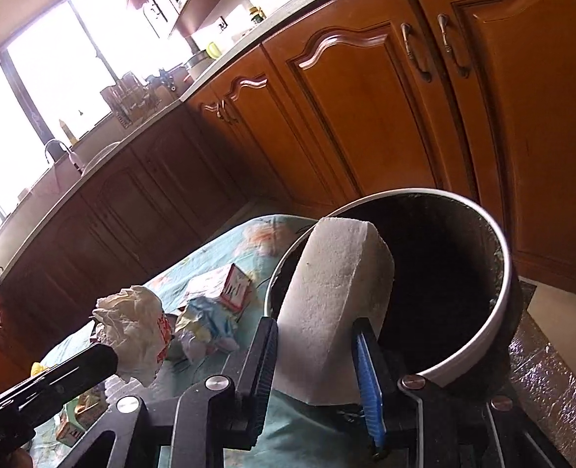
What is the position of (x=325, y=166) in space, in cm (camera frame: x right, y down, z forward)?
(10.7, -19.8, 87.6)

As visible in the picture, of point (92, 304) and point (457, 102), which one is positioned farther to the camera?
point (92, 304)

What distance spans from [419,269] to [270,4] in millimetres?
1068

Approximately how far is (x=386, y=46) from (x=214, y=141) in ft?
3.696

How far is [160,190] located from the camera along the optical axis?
1413 millimetres

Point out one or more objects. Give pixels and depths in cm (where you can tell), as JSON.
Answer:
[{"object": "carton", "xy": [232, 289], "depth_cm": 30.8}, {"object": "foam block", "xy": [334, 303], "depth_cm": 12.0}, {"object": "paper wad", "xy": [132, 328]}]

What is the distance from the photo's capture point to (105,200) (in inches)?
50.30

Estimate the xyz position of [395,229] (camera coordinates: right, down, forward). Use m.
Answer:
(0.107, -0.005, 0.291)

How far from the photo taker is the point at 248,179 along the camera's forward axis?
143.7 centimetres

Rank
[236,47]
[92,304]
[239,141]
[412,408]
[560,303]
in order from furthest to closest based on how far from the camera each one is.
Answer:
[92,304] > [239,141] > [236,47] > [560,303] > [412,408]

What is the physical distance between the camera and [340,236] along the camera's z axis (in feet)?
0.444

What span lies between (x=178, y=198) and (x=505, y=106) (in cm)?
143.1

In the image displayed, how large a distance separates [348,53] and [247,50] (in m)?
0.344

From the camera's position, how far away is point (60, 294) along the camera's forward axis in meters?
1.228

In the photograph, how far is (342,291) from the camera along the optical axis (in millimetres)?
120

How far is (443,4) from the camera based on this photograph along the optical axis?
0.990ft

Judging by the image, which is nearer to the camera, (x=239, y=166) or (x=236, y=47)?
(x=236, y=47)

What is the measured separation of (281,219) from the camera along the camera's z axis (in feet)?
1.477
